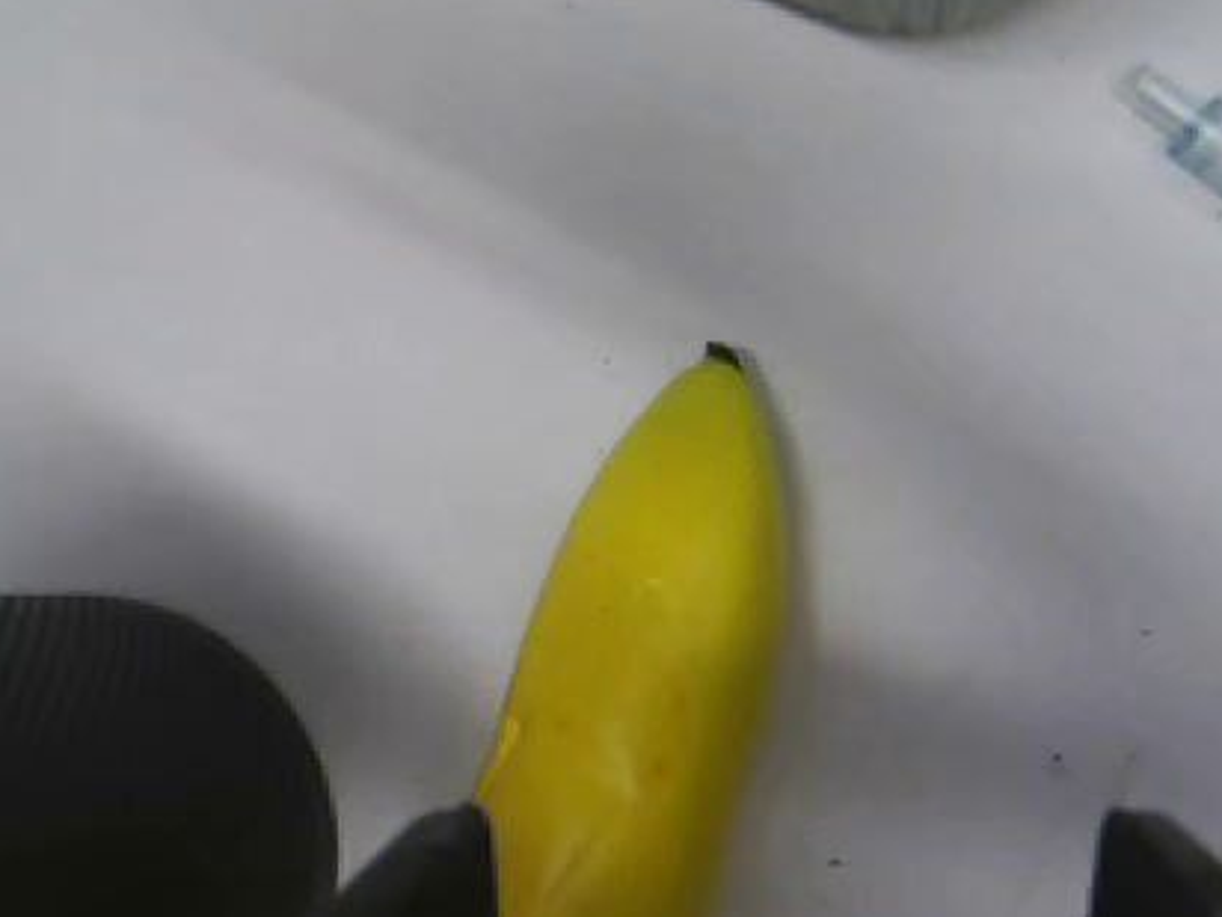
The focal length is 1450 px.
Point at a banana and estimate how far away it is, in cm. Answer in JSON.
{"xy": [651, 669], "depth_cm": 18.6}
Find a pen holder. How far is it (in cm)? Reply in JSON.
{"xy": [45, 820], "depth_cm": 14.2}
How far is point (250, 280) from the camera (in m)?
0.222
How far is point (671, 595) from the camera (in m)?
0.188
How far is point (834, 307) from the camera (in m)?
0.215
